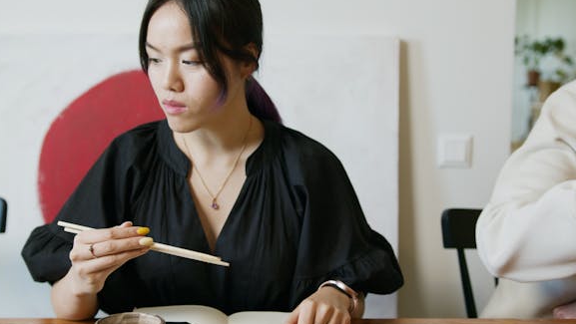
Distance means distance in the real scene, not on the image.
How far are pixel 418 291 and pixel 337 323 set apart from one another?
1125mm

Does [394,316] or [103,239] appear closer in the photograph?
[103,239]

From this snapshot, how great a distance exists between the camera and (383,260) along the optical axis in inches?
52.4

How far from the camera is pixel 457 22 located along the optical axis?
6.84 ft

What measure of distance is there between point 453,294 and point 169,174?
1155 mm

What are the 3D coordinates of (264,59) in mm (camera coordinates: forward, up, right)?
(2059, 311, -73)

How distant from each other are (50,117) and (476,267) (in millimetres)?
1415

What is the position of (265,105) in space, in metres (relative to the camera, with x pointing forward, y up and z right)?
(1.56, 0.13, -0.05)

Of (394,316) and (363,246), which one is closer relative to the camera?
(363,246)

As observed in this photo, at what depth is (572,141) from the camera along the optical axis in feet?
4.55

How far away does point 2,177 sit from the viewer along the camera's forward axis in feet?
6.94

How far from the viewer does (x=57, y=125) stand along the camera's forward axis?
6.87ft

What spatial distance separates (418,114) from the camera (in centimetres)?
210

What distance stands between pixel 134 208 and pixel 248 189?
0.24 m

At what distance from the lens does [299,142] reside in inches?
57.7

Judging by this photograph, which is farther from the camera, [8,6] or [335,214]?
[8,6]

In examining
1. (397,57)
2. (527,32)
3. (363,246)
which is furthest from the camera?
(527,32)

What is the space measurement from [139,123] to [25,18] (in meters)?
0.49

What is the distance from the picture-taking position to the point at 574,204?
1.15 metres

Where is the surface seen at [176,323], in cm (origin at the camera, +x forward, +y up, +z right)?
(109, -26, -18)

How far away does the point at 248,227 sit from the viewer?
4.46ft

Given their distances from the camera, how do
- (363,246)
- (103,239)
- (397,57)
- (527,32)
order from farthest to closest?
(527,32), (397,57), (363,246), (103,239)

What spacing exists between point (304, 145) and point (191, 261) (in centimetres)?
35
